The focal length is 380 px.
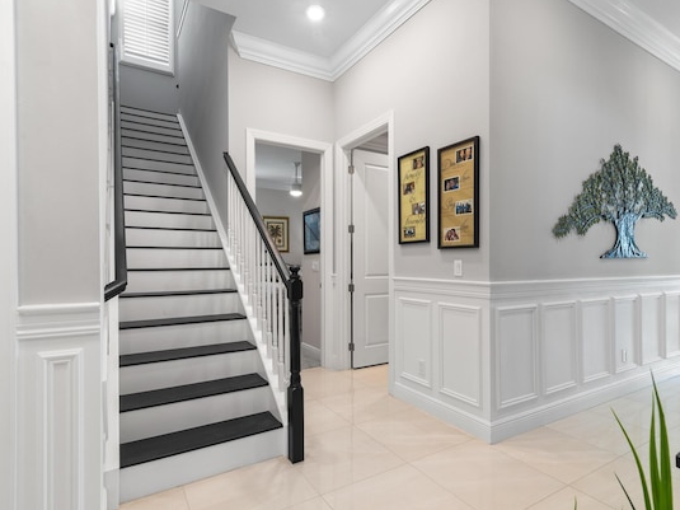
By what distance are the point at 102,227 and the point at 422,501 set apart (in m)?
1.88

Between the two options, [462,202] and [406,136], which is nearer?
[462,202]

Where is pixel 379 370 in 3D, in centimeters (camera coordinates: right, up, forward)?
(41, -121, 398)

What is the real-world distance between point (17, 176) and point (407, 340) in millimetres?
2636

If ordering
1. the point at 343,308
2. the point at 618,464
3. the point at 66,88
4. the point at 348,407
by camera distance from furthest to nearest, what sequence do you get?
the point at 343,308 → the point at 348,407 → the point at 618,464 → the point at 66,88

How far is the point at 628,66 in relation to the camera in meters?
3.26

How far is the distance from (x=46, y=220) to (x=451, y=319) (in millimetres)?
2337

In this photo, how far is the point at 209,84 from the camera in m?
4.21

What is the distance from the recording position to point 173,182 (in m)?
4.36

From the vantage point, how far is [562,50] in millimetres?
2777

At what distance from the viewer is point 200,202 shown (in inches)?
163

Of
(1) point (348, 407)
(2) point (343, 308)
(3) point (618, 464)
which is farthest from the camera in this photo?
(2) point (343, 308)

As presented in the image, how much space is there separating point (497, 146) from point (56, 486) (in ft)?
8.79

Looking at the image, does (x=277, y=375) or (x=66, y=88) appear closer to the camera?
(x=66, y=88)

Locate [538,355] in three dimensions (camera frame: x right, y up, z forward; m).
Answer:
(1.36, -0.69, 2.63)

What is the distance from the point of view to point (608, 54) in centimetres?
309

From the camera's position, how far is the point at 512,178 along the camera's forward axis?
2.51 m

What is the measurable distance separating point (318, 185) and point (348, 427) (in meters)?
2.88

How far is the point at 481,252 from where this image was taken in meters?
2.46

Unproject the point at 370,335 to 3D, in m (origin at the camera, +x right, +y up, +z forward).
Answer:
(0.33, -0.87, 4.13)

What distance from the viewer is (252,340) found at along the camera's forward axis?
109 inches

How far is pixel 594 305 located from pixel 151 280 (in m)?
3.53

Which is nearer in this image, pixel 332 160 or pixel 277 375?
pixel 277 375
